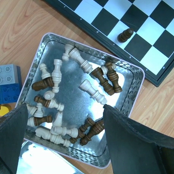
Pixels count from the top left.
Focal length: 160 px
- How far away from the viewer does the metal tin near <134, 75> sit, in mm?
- 305 mm or so.
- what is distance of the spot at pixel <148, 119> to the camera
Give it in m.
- That's 0.318 m.
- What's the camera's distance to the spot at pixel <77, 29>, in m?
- The camera is 0.303 m from the spot at pixel <77, 29>.
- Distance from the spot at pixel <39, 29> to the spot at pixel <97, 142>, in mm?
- Estimated: 233 mm.
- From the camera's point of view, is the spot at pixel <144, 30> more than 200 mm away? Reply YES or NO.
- YES
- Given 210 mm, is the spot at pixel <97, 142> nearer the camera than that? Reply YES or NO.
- NO
